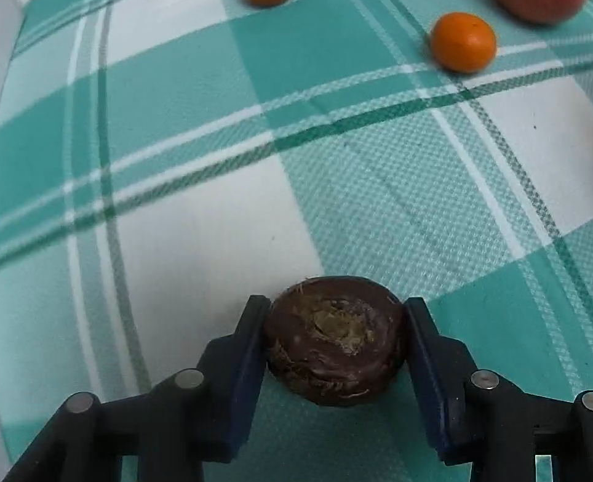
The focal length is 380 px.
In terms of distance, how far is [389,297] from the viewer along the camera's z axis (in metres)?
0.112

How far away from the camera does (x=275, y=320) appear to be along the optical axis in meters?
0.107

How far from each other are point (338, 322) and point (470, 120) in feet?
0.368

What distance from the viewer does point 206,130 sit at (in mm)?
162

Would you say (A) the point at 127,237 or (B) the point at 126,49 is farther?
(B) the point at 126,49

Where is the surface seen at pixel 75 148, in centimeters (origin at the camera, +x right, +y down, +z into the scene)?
(-11.5, -4.4, 16.9)

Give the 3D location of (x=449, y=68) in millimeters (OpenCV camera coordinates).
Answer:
(73, -83, 159)

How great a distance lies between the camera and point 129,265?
14.5cm

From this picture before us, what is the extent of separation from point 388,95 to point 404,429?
0.138 meters

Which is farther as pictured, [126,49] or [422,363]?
[126,49]

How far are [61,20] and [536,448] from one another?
13.90 inches

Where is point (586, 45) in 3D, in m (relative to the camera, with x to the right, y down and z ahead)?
(0.183, -0.122, 0.165)

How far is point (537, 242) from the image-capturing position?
0.131 meters

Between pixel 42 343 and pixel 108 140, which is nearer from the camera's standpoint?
pixel 42 343

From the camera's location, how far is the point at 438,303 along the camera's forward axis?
128 mm

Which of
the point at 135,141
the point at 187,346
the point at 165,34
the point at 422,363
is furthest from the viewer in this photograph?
the point at 165,34

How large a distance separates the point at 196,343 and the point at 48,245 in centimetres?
8.9

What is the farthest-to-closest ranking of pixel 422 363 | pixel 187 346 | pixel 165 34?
pixel 165 34, pixel 187 346, pixel 422 363

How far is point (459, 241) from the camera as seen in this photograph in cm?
13.4

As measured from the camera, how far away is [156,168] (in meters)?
0.158

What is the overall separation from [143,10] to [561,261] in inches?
10.85

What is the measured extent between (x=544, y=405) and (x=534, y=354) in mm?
60

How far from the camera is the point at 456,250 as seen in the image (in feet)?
0.438
